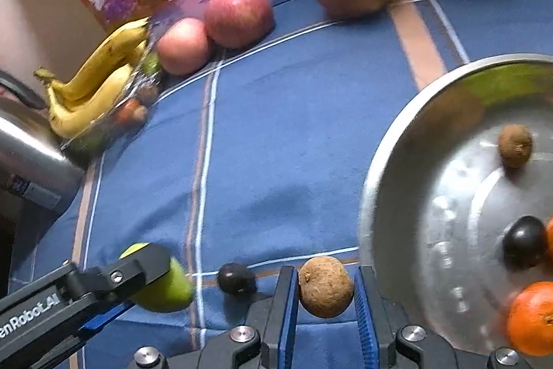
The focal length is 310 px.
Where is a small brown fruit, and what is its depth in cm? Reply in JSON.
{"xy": [325, 286], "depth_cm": 11.9}
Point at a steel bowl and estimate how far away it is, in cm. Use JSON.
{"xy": [426, 172], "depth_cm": 18.8}
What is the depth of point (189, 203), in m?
0.26
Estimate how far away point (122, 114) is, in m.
0.32
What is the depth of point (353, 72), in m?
0.25
